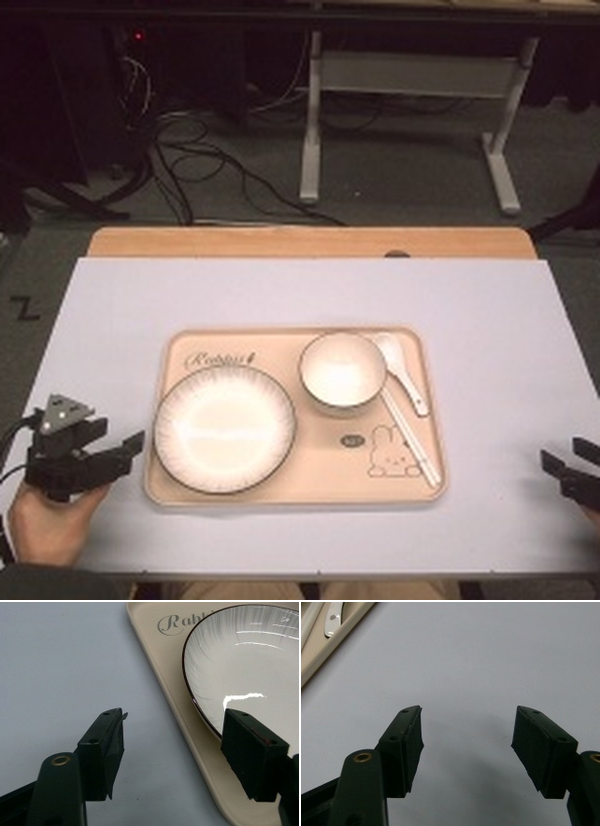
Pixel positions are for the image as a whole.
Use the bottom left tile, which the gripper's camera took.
dist the plate at pixel column 273, row 676 to the point at column 94, row 616?
About 0.201 meters, straight-line.
dist the point at column 3, row 693 to the point at column 86, row 762?
About 0.142 meters, straight-line.
dist the point at column 59, row 786 to the point at column 48, row 741?
About 0.108 meters, straight-line.
dist the point at column 142, row 732 to the point at column 160, row 739?
About 0.015 meters, straight-line.
What is the distance between the camera and the plate at pixel column 273, row 676?
About 0.200 meters from the camera.
Estimate the camera's range to the point at column 59, row 786.
Somewhere near 0.057 meters.
